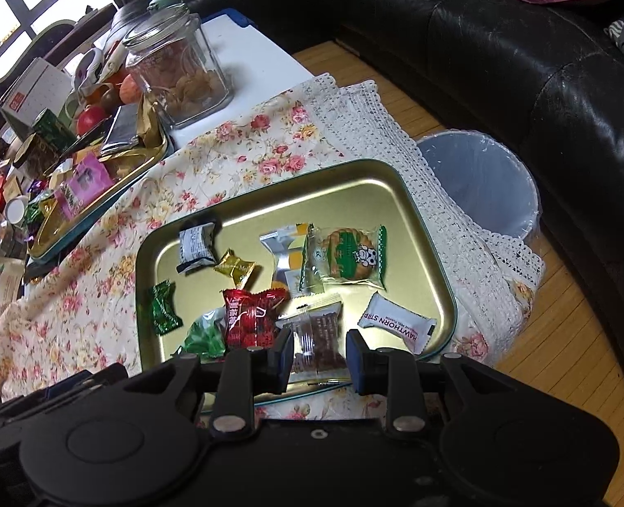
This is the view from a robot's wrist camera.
Q: The spot at [554, 136] — depth?
1: 140.1 cm
2: 70.3 cm
3: 35.3 cm
A: 3: 35.3 cm
Q: Between the spot at [158, 93] and the spot at [102, 343], which is further from where the shot was taken?
1: the spot at [158, 93]
2: the spot at [102, 343]
A: 1: the spot at [158, 93]
Q: Give the depth of the spot at [441, 21] relative to the camera.
1: 42.9 cm
2: 93.2 cm
A: 1: 42.9 cm
Q: What's the depth to the spot at [374, 31]?
1: 143.6 cm
2: 65.5 cm
3: 97.0 cm
4: 44.2 cm
A: 2: 65.5 cm
Q: Give me the depth of the spot at [63, 205].
1: 36.5 cm
2: 19.2 cm
A: 1: 36.5 cm
